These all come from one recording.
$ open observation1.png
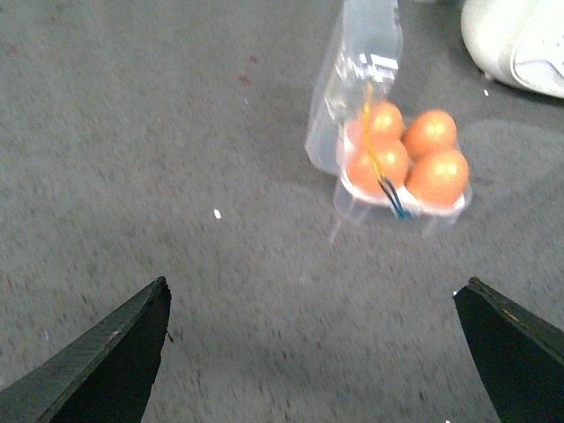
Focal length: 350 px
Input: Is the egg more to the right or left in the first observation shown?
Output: right
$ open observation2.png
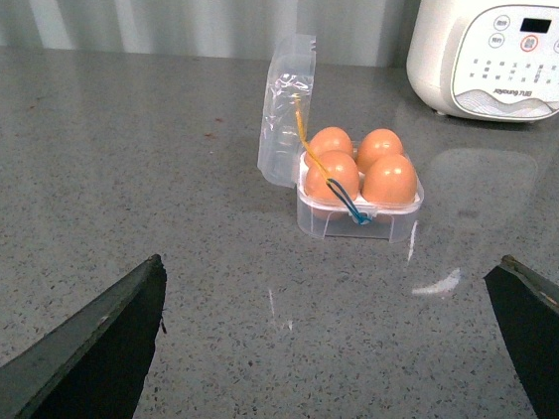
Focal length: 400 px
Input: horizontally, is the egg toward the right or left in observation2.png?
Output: right
